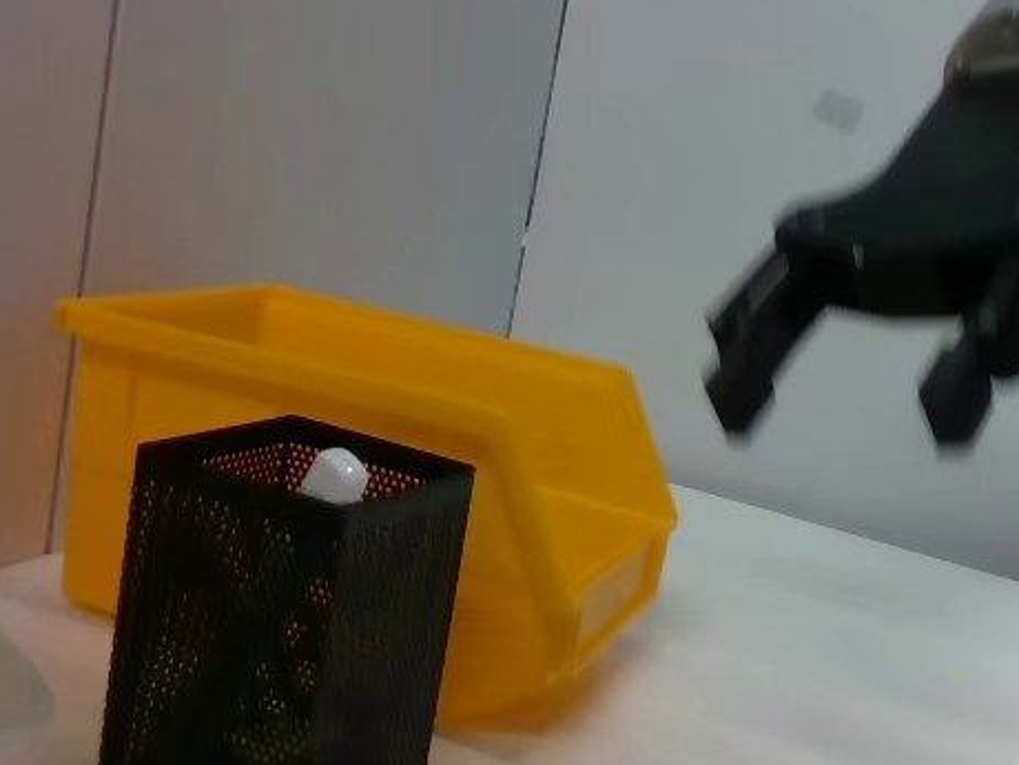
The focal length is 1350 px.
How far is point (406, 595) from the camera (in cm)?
39.7
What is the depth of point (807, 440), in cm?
90.2
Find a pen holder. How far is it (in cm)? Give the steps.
Location: (284, 617)
Endpoints: (118, 620), (439, 671)
Size in pixels = sqrt((439 - 118)**2 + (671 - 620)**2) = 325 px
Physical size ~ 9.6 cm
Distance from the camera = focal length * physical size / size in pixels = 1350 * 9.6 / 325 = 39.9 cm
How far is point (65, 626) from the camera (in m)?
0.52
